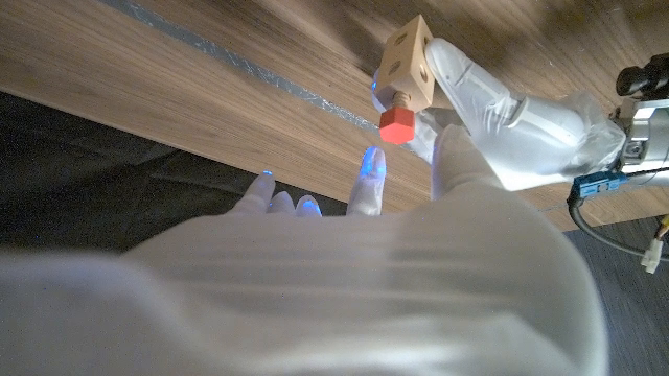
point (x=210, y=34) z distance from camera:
252 mm
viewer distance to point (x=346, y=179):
521 mm
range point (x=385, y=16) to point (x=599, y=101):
302 mm
